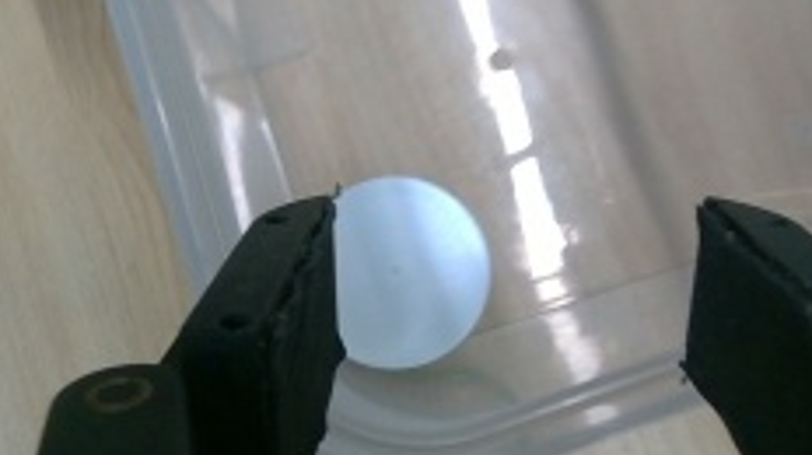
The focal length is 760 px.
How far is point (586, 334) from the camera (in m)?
0.214
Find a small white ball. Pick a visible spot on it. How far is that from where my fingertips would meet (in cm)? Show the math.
Where the fingertips would meet: pixel (510, 250), depth ≈ 11.2 cm
Small white ball: pixel (407, 271), depth ≈ 20.3 cm
Forward = object depth − fingertip depth = 20.3 − 11.2 = 9.1 cm
Right of the fingertips ≈ -2.0 cm
Down from the fingertips ≈ 1.1 cm
Straight-line distance = √(forward² + right² + down²) = √(9.1² + (-2.0)² + 1.1²) = 9.4 cm
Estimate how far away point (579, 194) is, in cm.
21.7
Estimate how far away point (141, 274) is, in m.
0.208
